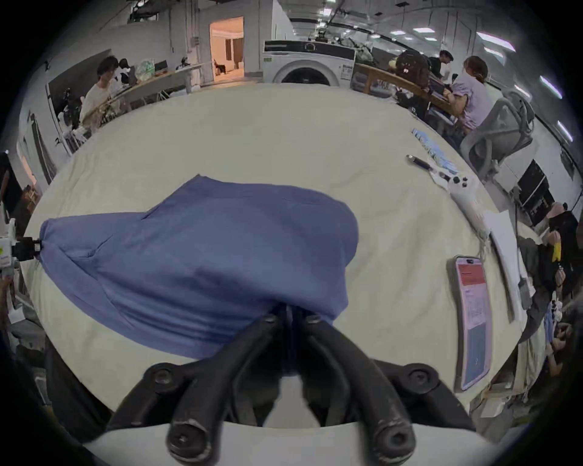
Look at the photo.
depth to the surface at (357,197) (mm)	186
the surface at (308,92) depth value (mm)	506
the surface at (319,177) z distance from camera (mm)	199
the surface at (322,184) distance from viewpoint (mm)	193
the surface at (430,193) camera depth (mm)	210
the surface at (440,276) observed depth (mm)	137
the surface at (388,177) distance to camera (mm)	216
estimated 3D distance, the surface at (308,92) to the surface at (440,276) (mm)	693
